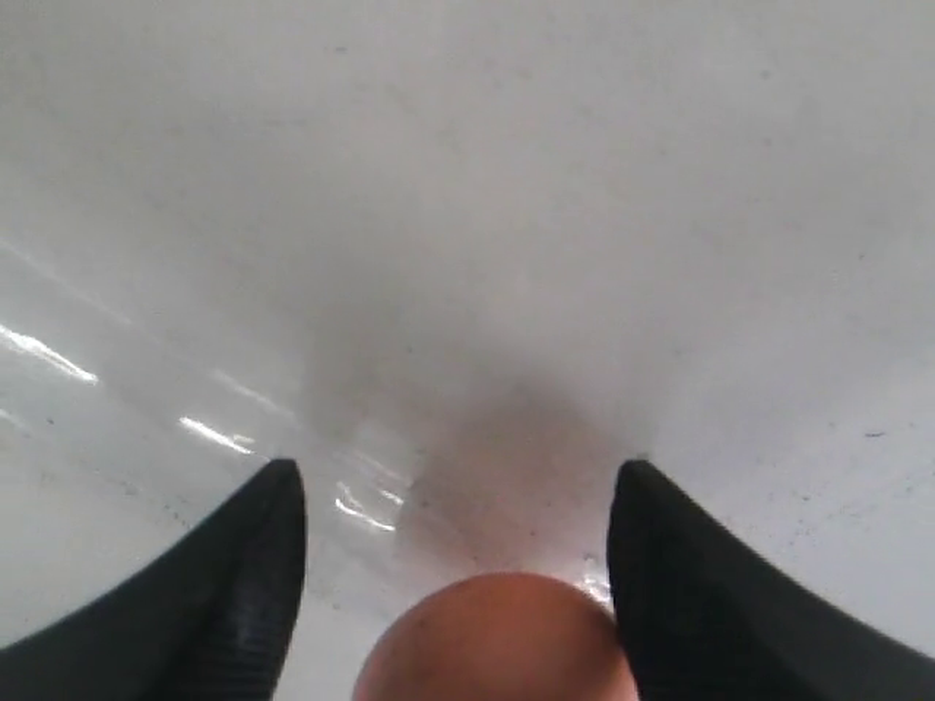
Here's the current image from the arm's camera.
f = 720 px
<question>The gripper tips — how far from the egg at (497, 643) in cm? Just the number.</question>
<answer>2.1</answer>
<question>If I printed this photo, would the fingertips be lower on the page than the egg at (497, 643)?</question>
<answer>no</answer>
